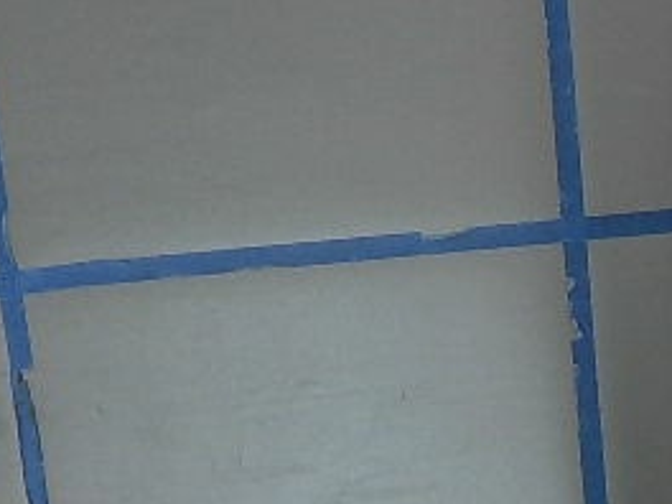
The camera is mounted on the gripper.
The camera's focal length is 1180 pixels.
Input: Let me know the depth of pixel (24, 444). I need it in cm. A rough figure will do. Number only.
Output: 53
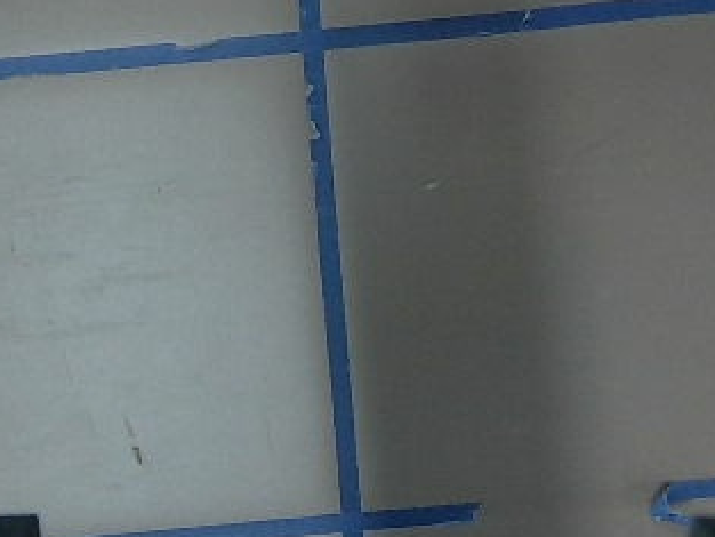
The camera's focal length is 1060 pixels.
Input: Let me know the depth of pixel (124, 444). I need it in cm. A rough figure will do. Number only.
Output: 53
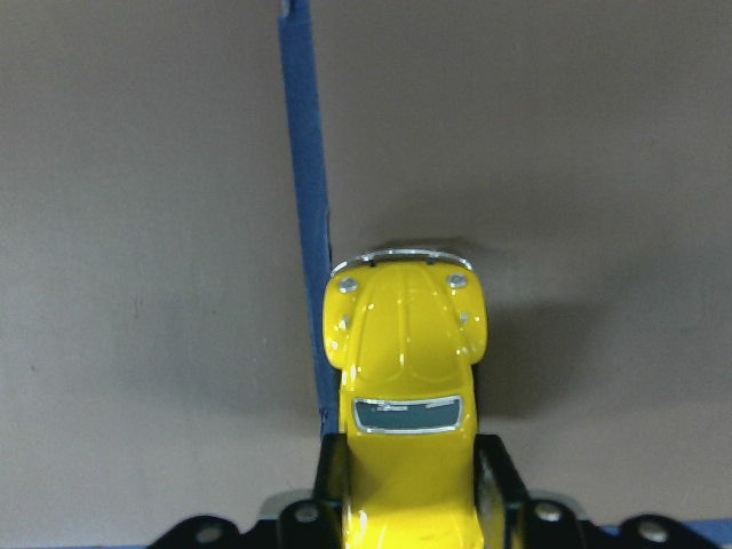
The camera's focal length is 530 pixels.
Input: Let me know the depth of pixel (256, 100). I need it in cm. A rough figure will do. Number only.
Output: 16
